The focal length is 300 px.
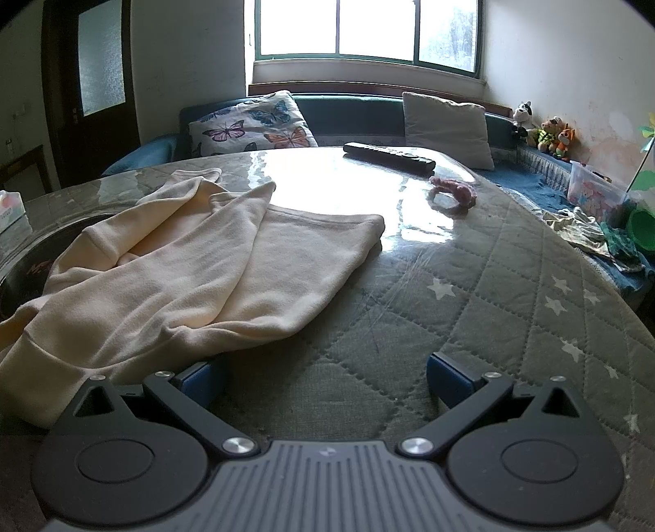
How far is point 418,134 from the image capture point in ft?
5.24

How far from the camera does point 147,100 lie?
1.45 metres

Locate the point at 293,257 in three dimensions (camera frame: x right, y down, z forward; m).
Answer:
(-0.024, -0.021, 0.226)

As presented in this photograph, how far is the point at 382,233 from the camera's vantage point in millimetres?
247

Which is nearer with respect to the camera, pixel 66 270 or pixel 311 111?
pixel 66 270

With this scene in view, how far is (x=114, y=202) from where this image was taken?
0.36m

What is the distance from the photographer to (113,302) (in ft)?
0.50

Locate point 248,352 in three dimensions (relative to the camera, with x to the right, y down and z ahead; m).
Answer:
(-0.043, 0.038, 0.164)

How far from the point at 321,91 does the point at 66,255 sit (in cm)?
213.2

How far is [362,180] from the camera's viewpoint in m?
0.39

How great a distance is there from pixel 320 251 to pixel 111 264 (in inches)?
6.34

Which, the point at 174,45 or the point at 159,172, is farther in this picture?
the point at 174,45

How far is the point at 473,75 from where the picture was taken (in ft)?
6.90

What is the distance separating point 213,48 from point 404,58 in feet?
5.31

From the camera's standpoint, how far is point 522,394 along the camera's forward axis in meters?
0.07

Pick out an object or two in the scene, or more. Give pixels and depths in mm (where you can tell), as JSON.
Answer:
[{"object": "pink hair tie", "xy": [456, 192]}, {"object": "remote", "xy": [389, 158], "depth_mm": 458}, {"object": "sweatshirt", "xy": [193, 270], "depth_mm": 193}]

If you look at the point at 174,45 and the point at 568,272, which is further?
the point at 174,45
